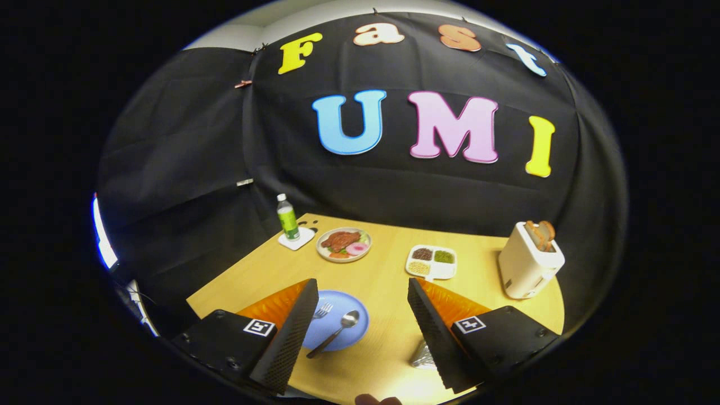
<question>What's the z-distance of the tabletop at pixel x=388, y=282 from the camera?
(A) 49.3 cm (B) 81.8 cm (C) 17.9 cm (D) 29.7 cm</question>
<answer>A</answer>
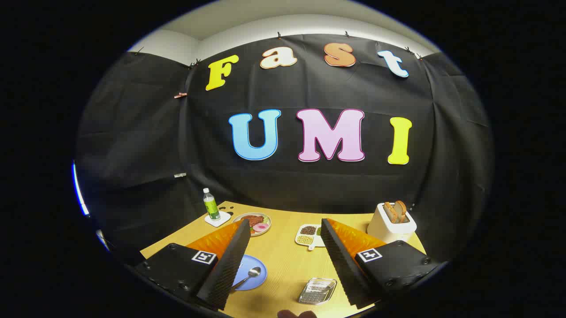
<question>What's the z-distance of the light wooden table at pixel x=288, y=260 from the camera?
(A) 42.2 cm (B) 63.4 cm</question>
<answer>A</answer>
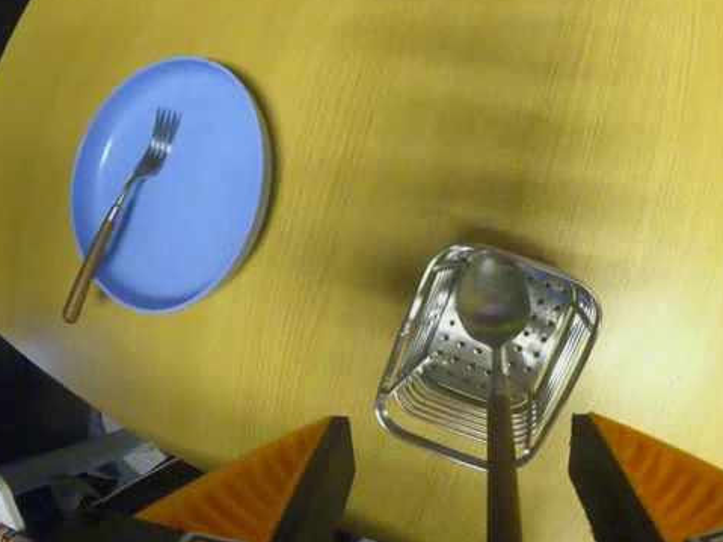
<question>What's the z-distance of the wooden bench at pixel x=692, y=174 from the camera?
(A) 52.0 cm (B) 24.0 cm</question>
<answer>B</answer>
